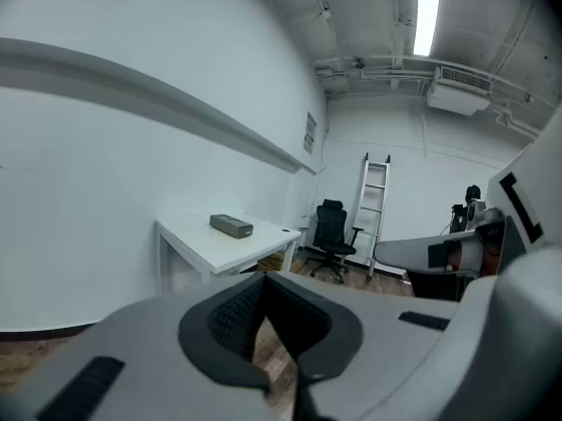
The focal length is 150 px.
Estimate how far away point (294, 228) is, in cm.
238.5
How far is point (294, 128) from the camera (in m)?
1.714
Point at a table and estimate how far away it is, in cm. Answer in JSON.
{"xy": [205, 251], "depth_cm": 57.6}
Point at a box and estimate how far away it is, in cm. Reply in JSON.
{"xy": [231, 227], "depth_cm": 81.1}
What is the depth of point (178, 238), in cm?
64.1
